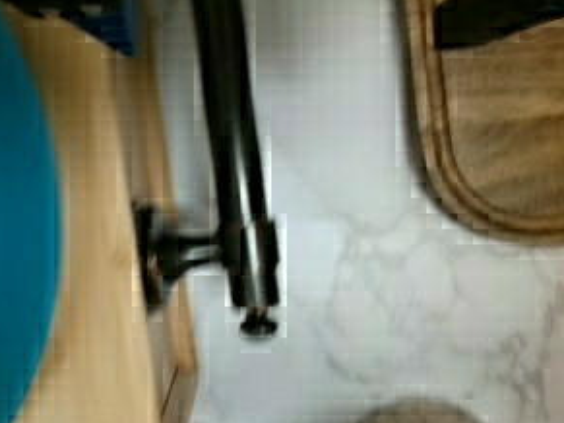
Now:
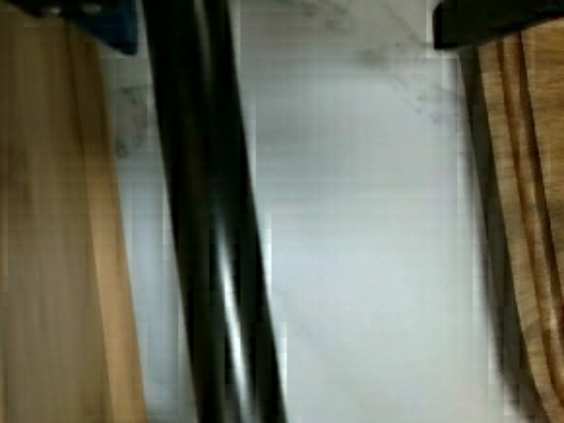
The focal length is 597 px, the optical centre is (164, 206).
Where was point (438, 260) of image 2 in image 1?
[370, 93]
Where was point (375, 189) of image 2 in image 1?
[327, 46]
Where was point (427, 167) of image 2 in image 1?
[363, 29]
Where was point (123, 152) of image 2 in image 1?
[151, 28]
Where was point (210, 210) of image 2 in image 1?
[217, 44]
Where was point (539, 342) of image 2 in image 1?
[430, 139]
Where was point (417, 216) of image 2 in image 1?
[356, 63]
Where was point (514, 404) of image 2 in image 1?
[418, 186]
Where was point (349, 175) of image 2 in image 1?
[310, 37]
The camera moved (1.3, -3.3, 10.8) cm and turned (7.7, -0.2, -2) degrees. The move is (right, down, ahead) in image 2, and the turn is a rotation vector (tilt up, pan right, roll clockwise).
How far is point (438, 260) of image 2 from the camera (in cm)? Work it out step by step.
In image 1: (370, 93)
Lens distortion: small
Corrected for the turn = (370, 93) rotated by (-7.7, 0.2, 2) degrees = (372, 182)
Disparity in y = 182 - 260 = -78 px
Pixels from centre = 182 - 206 = -24 px
Depth = (focal length * move down - pixels from centre * move ahead) / disparity = (597 * (-3.3) - (-24) * 10.8) / (-78) = (-1970.1 - (-259.2)) / (-78) = -1710.9 / (-78) = 21.9 cm
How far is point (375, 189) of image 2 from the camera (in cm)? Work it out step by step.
In image 1: (327, 46)
Lens distortion: small
Corrected for the turn = (327, 46) rotated by (-7.7, 0.2, 2) degrees = (329, 135)
Disparity in y = 135 - 189 = -54 px
Pixels from centre = 135 - 206 = -71 px
Depth = (focal length * move down - pixels from centre * move ahead) / disparity = (597 * (-3.3) - (-71) * 10.8) / (-54) = (-1970.1 - (-766.8)) / (-54) = -1203.3 / (-54) = 22.3 cm
